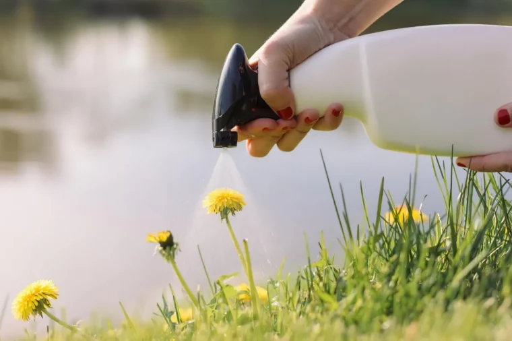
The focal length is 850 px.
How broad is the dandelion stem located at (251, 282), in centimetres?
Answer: Approximately 0.4 centimetres.
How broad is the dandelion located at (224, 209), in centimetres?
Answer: Approximately 3.2 centimetres.
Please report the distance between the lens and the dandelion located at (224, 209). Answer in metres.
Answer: Approximately 0.720 metres.
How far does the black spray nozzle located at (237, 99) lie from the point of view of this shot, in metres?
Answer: Approximately 0.727 metres.
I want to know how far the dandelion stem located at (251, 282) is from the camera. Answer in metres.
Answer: Approximately 0.657 metres.
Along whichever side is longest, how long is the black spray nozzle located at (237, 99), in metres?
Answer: Approximately 0.085 metres.
